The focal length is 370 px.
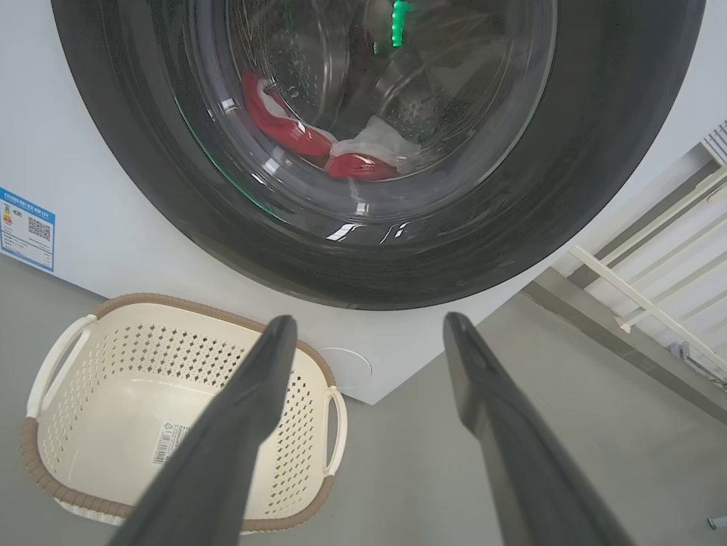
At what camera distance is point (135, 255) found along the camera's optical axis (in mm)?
469

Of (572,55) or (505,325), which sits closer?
(572,55)

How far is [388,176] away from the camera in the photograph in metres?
0.443

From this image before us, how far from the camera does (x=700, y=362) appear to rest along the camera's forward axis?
1.487 m

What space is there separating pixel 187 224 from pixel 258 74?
0.182m

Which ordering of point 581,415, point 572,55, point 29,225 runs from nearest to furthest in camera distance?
point 572,55, point 29,225, point 581,415

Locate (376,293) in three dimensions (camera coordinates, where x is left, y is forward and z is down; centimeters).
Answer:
(-1.4, 41.3, 2.4)

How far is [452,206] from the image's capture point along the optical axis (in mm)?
375

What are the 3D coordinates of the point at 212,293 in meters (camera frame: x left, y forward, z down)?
(0.206, 0.503, 0.028)

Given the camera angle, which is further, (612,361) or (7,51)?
(612,361)

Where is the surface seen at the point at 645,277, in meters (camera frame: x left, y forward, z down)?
(-1.004, 1.295, 0.017)

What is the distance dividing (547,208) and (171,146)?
35.4cm

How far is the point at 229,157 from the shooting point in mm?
366

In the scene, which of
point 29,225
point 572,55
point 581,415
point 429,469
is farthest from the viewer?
point 581,415

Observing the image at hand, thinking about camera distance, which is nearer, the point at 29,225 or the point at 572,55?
the point at 572,55

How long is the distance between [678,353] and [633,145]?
163.4 centimetres

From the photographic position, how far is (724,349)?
56.91 inches

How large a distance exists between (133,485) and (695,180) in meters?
1.535

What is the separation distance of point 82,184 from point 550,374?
117.5 centimetres

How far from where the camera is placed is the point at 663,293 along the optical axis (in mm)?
1319

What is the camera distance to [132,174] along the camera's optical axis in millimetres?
352

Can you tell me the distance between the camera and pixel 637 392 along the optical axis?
4.314 ft

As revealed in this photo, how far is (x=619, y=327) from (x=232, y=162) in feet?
4.984
